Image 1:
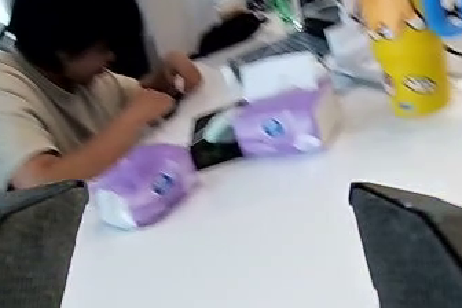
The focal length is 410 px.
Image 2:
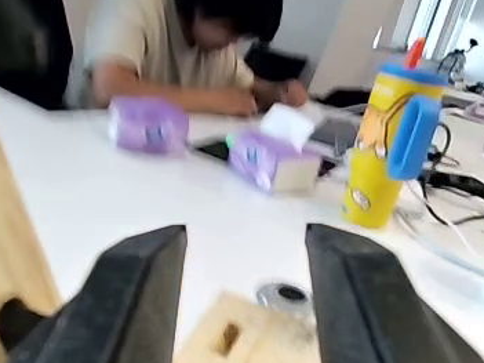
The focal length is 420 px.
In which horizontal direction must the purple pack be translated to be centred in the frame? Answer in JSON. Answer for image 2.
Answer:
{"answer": "right"}
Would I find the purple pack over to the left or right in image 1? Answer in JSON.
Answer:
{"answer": "left"}
